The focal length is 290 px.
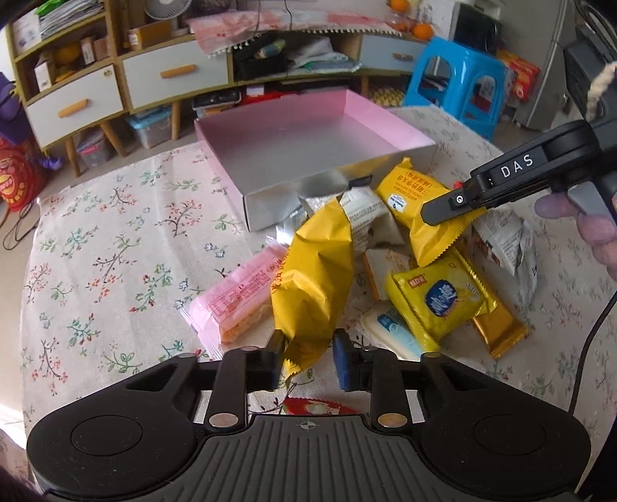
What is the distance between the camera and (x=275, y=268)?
0.711ft

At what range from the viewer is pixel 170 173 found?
324 mm

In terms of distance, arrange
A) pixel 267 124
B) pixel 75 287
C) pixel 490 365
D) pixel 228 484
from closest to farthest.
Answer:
pixel 228 484 < pixel 490 365 < pixel 75 287 < pixel 267 124

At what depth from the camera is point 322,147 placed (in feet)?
1.194

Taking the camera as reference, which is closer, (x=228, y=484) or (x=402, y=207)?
(x=228, y=484)

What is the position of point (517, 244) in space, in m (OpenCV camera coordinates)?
(0.198, -0.021, 0.223)

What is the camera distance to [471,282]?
21.3 centimetres

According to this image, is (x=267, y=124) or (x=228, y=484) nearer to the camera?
(x=228, y=484)

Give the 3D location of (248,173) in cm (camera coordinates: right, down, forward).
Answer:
(-7.1, -10.8, 32.1)

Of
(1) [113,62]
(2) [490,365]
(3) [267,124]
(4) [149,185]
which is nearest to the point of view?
(2) [490,365]

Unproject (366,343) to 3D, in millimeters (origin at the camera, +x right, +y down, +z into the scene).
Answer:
(43, 58, 210)

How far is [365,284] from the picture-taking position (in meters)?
0.237

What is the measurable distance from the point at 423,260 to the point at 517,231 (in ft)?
0.389

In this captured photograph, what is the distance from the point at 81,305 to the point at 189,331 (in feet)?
0.408

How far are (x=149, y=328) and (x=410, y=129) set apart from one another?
37.7cm

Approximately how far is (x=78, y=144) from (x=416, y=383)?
1.265 m

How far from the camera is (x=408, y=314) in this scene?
194mm

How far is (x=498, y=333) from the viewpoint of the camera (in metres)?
0.203

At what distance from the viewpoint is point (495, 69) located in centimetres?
78.0

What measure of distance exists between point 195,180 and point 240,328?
208mm

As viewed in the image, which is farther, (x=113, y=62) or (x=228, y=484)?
(x=113, y=62)

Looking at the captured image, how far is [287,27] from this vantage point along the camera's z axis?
0.777 m

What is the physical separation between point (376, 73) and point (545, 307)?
1235 millimetres
